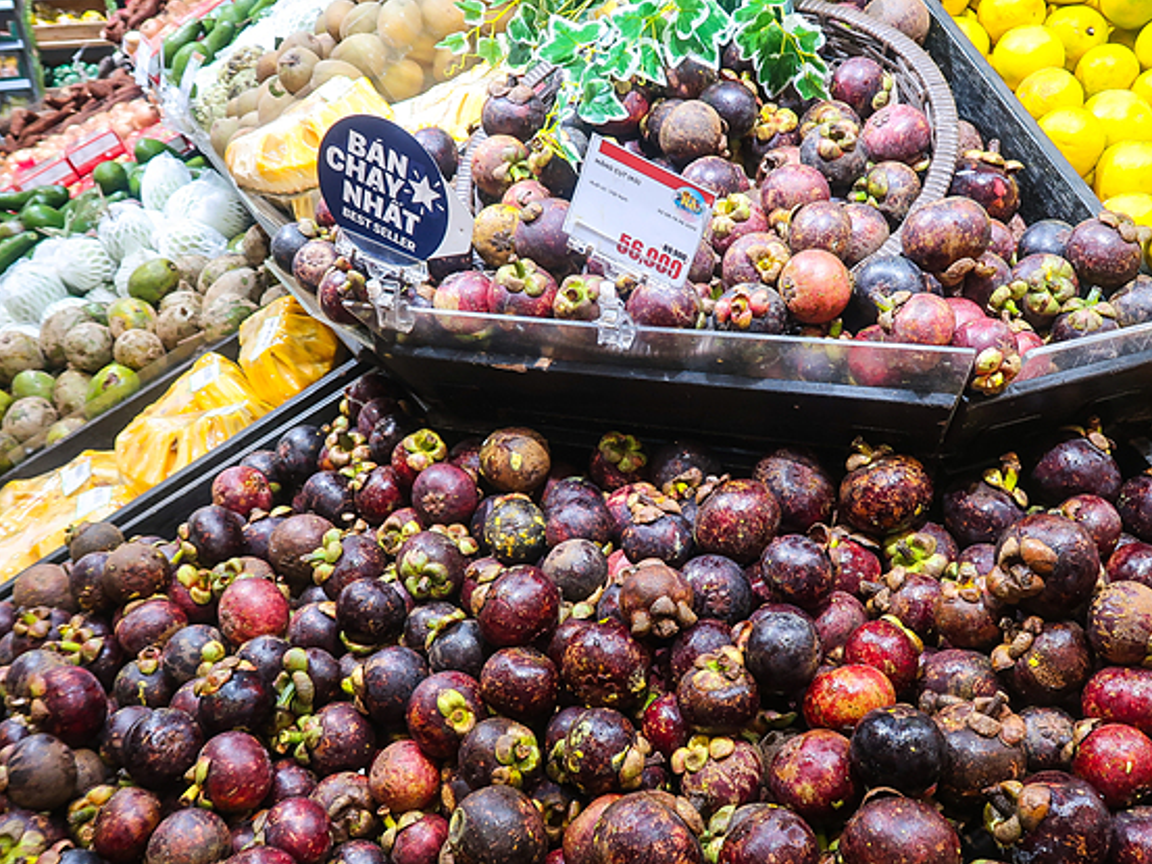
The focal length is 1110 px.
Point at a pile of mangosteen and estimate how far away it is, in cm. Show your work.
Location: (778, 225)
Endpoints: (290, 225), (1140, 250)
Apparent span = sqrt((1140 - 290)**2 + (250 - 225)**2) = 850 px
Actual span ~ 65.4 cm
Depth = focal length * actual span / apparent span = 1110 * 65.4 / 850 = 85.4 cm
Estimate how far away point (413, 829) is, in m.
0.670
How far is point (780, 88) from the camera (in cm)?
101.7
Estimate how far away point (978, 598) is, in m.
0.679
